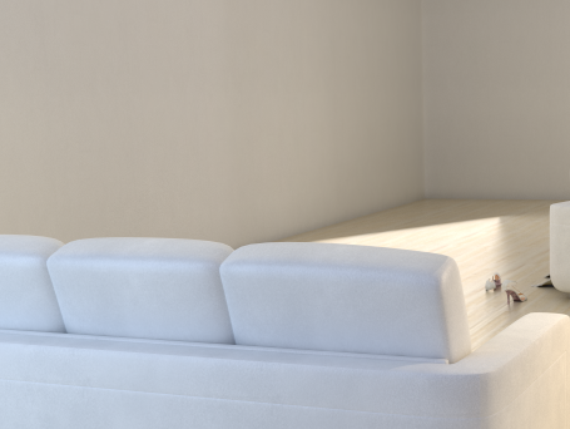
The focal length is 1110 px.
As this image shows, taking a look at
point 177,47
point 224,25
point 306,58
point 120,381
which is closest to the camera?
point 120,381

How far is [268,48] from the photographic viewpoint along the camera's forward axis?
9885 millimetres

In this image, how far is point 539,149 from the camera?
1295cm

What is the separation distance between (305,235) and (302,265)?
7.45 meters

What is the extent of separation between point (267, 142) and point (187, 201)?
56.6 inches

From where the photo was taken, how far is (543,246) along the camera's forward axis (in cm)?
900

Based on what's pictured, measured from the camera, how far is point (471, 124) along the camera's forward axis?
43.6ft

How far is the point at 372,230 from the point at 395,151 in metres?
2.35

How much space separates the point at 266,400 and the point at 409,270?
0.52 m

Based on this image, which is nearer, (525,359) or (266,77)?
(525,359)

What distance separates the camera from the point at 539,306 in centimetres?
645

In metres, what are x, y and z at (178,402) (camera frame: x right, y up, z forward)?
(-0.29, -0.51, 3.03)

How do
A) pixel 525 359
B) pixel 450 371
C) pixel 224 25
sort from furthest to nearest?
pixel 224 25 > pixel 525 359 > pixel 450 371

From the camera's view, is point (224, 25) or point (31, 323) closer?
point (31, 323)

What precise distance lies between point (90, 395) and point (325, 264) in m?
0.81

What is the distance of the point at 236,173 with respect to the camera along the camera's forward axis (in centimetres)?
938

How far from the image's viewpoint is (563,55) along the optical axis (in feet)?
41.7

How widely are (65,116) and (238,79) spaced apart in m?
2.35

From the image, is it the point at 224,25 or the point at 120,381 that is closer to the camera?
the point at 120,381

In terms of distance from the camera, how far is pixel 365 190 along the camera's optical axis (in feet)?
39.1

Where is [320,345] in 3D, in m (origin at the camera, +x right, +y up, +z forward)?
(0.09, -0.35, 2.97)

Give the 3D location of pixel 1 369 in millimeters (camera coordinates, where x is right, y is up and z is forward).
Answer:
(-827, -455, 3293)

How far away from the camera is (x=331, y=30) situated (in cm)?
1107
